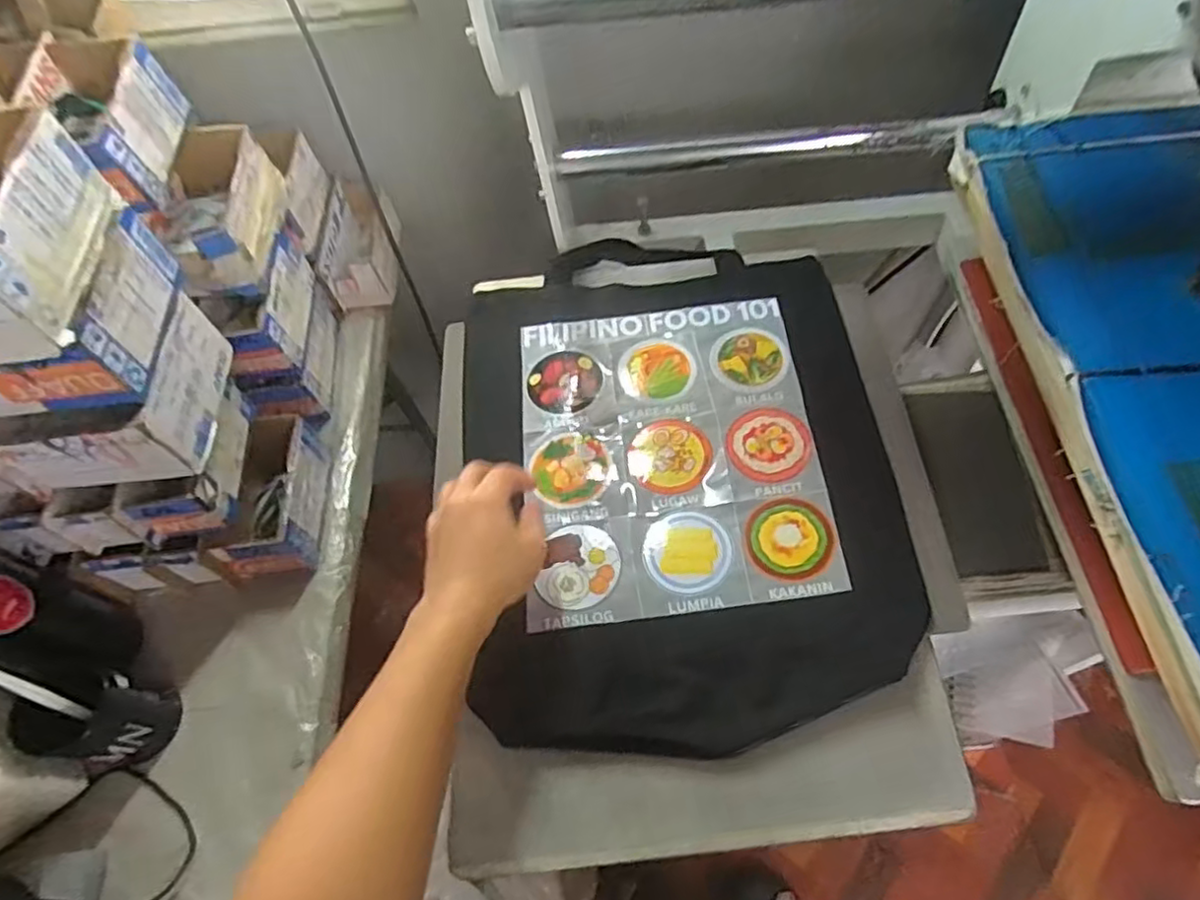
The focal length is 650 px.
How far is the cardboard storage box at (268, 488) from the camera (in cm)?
71.6
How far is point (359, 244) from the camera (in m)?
0.847
